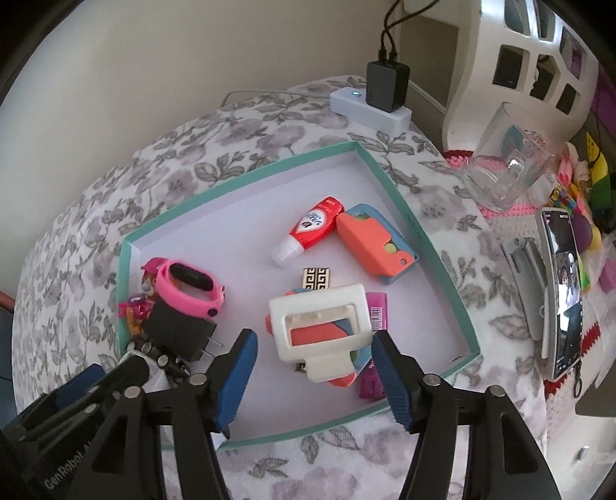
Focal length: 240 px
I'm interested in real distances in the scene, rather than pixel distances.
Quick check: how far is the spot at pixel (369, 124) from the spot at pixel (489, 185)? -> 176 millimeters
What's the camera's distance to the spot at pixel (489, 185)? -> 217 millimeters
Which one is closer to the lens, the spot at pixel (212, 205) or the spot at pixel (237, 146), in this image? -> the spot at pixel (212, 205)
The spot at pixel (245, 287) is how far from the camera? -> 201 millimeters
